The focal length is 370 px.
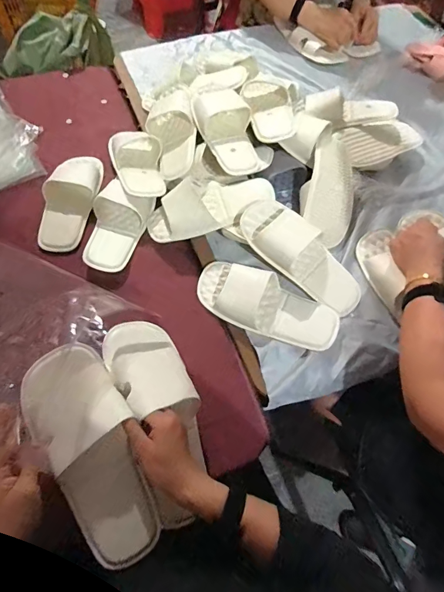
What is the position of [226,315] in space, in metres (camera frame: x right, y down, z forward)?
(0.007, 0.033, 0.620)

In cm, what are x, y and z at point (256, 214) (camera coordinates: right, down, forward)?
(5.9, -14.2, 63.5)

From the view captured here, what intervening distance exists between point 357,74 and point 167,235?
655mm

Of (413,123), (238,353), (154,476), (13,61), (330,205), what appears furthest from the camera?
(13,61)

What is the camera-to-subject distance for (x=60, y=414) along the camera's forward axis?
17.48 inches

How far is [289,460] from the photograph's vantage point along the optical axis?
1.080 meters

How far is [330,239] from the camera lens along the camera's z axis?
67.6cm

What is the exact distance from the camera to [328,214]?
67.2cm

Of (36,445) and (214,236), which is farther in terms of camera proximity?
(214,236)

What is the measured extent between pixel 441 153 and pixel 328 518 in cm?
96.5

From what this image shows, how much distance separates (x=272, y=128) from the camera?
692 mm

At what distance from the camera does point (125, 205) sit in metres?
0.698

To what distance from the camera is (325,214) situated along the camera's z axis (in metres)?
0.672

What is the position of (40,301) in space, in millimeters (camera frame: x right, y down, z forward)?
(-298, 9, 602)

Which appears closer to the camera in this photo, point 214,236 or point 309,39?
point 214,236

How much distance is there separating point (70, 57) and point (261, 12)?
1.889 feet

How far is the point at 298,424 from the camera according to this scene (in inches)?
43.11

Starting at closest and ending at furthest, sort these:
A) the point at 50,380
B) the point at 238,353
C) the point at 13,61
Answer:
the point at 50,380, the point at 238,353, the point at 13,61

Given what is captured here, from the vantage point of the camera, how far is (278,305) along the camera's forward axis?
0.627m

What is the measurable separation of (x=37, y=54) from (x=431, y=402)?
51.58 inches

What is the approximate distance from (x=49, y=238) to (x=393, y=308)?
62.2 cm

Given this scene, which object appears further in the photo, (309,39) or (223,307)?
(309,39)

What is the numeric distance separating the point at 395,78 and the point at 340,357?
0.726m
